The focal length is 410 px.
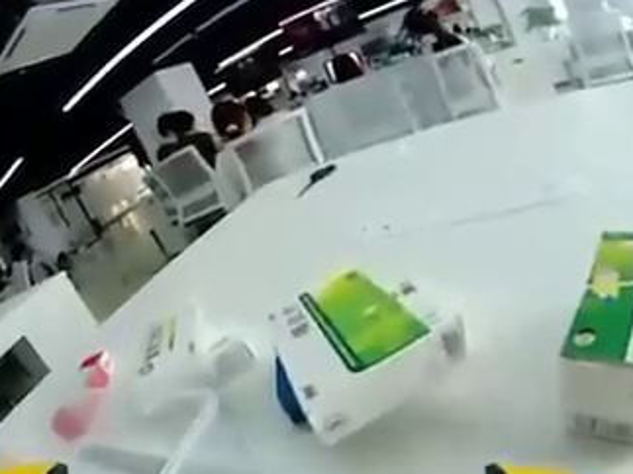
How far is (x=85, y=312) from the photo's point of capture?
6.203 feet

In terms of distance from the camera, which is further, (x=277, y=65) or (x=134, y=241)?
(x=134, y=241)

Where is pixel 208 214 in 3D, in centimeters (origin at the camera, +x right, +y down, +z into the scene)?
(-77.1, -17.1, 293.2)

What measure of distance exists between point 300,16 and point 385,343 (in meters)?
3.447

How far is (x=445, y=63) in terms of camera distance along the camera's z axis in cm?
136.2

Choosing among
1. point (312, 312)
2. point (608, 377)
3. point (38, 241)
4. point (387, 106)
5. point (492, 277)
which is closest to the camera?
point (608, 377)

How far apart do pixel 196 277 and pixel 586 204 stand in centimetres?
58.1

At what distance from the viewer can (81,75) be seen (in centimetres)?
403.4

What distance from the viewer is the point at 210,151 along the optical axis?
2.888 m

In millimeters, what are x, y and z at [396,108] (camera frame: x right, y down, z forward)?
(291, -461, 1420)

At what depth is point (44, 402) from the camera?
46.0cm

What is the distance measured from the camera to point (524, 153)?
0.567 metres

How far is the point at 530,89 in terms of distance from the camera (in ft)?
8.738

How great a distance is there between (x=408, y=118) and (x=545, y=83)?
2024 millimetres

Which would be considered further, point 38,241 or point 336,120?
point 38,241

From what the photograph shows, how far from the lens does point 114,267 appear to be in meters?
4.321

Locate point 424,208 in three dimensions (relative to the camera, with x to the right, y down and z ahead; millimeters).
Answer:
(141, -39, 532)

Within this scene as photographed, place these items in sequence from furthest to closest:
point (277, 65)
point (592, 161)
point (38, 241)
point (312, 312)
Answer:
1. point (38, 241)
2. point (277, 65)
3. point (592, 161)
4. point (312, 312)

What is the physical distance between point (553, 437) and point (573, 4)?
5.734 metres

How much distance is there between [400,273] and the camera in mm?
401

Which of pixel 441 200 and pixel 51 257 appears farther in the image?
pixel 51 257

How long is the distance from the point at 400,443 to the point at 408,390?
4.0cm

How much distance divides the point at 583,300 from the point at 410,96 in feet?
4.344
